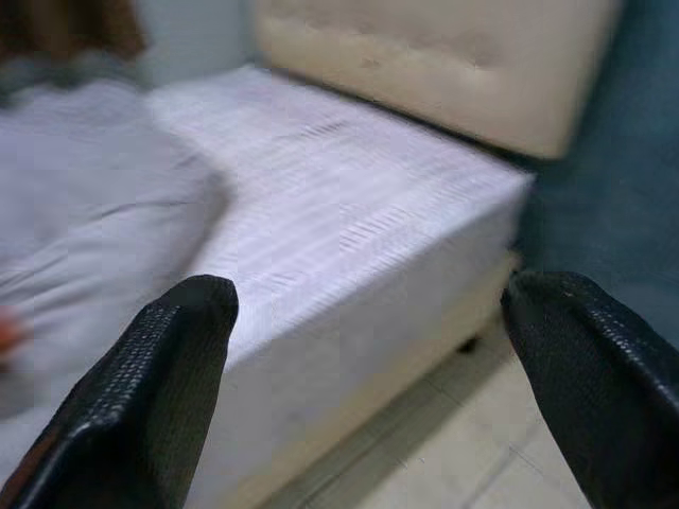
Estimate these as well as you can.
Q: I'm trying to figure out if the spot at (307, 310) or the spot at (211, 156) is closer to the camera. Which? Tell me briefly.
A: The spot at (307, 310).
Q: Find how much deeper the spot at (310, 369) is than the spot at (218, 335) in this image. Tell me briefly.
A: My estimate is 495 millimetres.
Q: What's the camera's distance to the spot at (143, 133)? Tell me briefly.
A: The depth is 864 millimetres.
